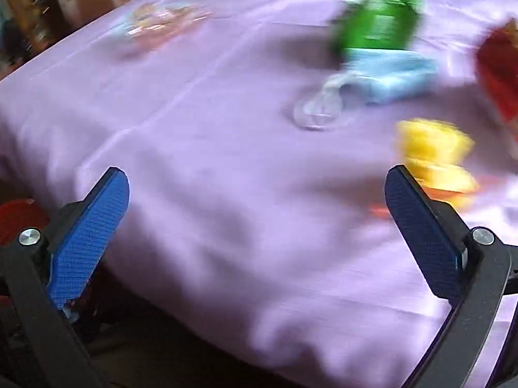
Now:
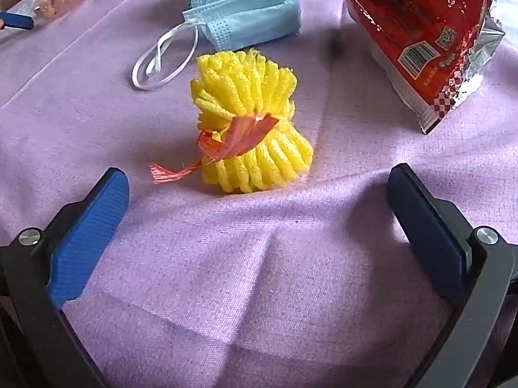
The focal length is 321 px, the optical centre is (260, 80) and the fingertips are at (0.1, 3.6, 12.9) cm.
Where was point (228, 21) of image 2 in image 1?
[388, 79]
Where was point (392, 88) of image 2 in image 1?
[501, 141]
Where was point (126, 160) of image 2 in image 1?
[329, 195]
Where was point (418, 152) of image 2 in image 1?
out of view
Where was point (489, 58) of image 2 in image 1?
out of view
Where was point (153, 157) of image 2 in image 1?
[354, 193]
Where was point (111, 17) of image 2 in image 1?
[243, 48]
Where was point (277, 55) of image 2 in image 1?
[421, 108]
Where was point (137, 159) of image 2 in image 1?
[339, 194]
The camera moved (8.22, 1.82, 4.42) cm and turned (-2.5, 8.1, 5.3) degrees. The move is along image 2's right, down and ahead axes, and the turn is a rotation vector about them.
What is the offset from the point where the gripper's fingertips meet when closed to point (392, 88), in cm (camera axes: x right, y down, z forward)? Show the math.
In image 1: (501, 141)
Lens distortion: too large to triangulate
Estimated depth ≈ 16.5 cm
Right of the camera ≈ 7.2 cm
Down from the camera ≈ 0.4 cm
Offset = (right, down, depth) - fingertips = (7.2, 0.4, 16.5) - (0.1, 3.6, 12.9) = (7.1, -3.2, 3.6) cm
Between the fingers? no
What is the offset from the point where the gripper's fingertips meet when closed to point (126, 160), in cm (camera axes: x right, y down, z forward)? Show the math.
In image 1: (329, 195)
Lens distortion: too large to triangulate
Estimated depth ≈ 14.3 cm
Right of the camera ≈ -6.5 cm
Down from the camera ≈ 3.9 cm
Offset = (right, down, depth) - fingertips = (-6.5, 3.9, 14.3) - (0.1, 3.6, 12.9) = (-6.6, 0.3, 1.4) cm
Between the fingers? no
